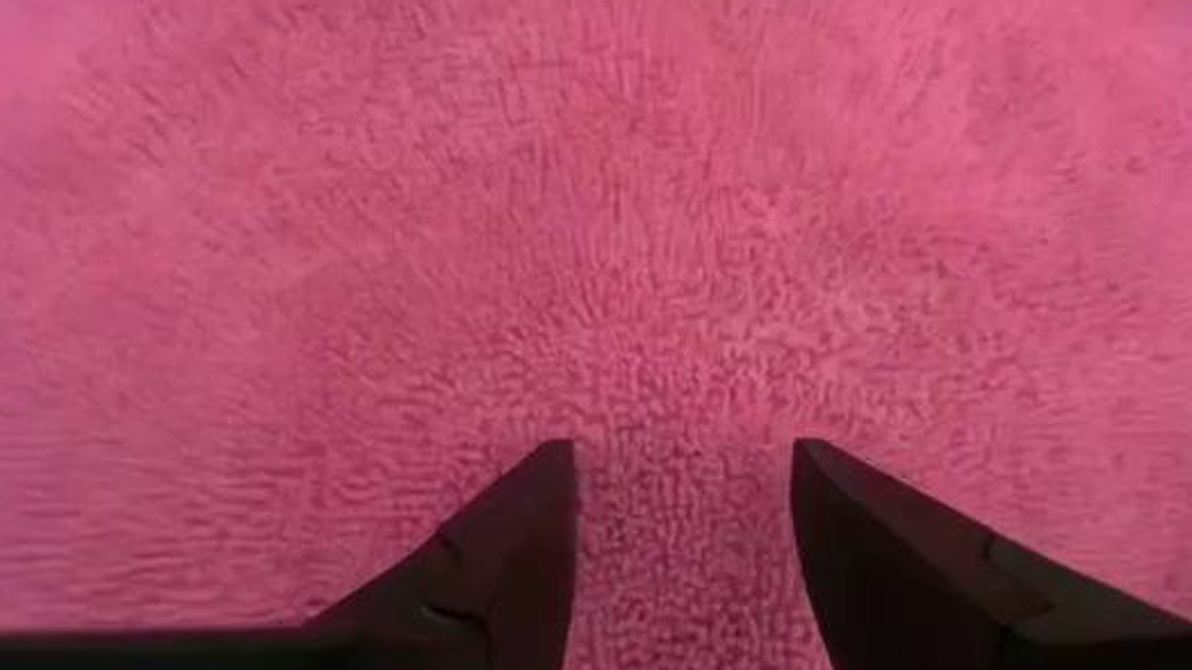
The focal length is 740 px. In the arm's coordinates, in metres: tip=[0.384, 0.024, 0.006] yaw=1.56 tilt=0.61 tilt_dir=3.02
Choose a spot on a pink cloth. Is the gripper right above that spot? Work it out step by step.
Pink cloth: at (370, 206)
Going straight down, the gripper lands at: (662, 481)
Gap right in the image: about -0.057 m
Gap up in the image: about 0.050 m
Image right, in the arm's axes = (cos(yaw), sin(yaw)) = (cos(1.56), sin(1.56)) = (0.011, 1.000)
Image up, in the arm's axes = (-sin(yaw), cos(yaw)) = (-1.000, 0.011)
Move = gap right * image right + gap up * image up = -0.057 * (0.011, 1.000) + 0.050 * (-1.000, 0.011) = (-0.051, -0.056) m
Target = tip + move = (0.384, 0.024) + (-0.051, -0.056) = (0.333, -0.032) m
Length of the move = sqrt((-0.051)^2 + (-0.056)^2) = 0.076 m
Lined up (within 0.02 m)? 0.076 >= 0.02, so no
